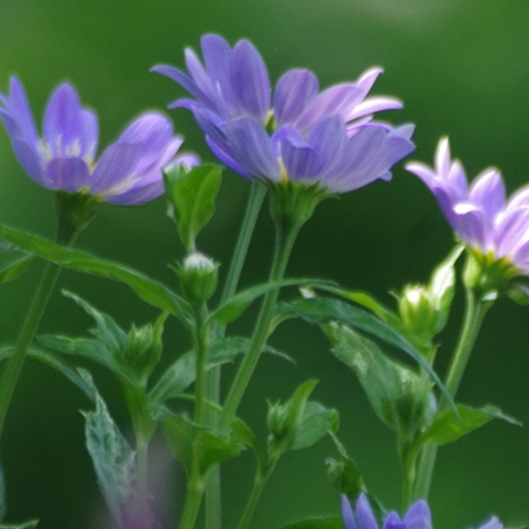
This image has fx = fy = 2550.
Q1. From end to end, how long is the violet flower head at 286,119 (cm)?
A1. Approx. 4.6 cm

